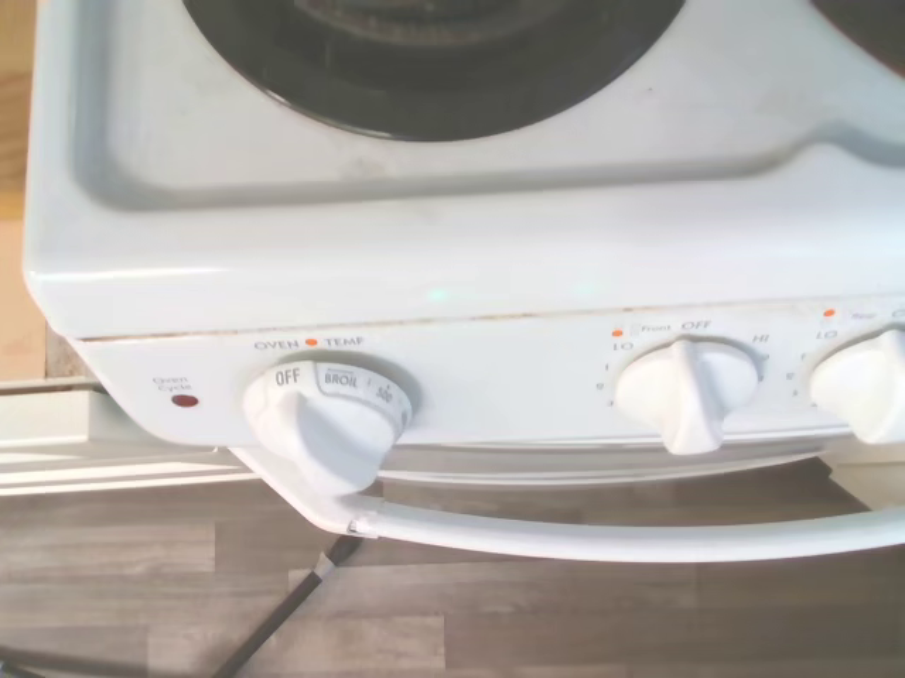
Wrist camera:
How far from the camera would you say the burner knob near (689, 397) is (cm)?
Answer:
28.7 centimeters.
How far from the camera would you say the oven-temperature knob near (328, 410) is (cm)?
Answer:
29.4 centimeters.
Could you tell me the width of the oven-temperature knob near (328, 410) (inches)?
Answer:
2.2 inches.
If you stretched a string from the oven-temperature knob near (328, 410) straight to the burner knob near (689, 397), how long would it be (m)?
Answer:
0.123 meters.
